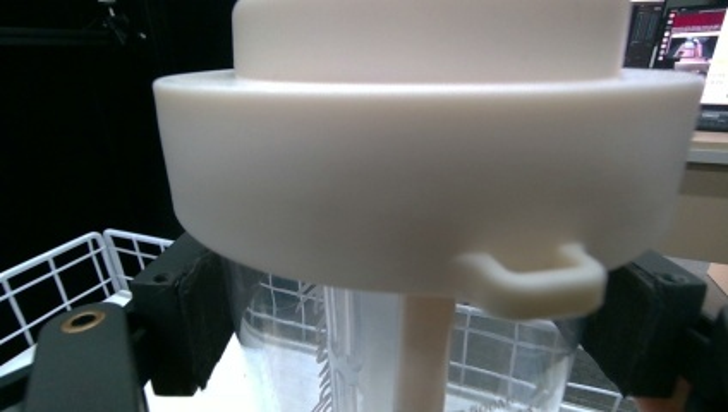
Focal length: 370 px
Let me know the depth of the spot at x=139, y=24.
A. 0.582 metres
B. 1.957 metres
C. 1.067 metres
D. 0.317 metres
C
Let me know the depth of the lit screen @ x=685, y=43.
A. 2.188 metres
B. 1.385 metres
B
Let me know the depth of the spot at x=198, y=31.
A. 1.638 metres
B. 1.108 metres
B
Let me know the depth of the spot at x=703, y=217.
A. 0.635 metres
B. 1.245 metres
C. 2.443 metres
B
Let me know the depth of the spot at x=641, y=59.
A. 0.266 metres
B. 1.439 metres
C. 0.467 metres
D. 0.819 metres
B
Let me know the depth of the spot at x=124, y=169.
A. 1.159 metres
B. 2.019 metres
A
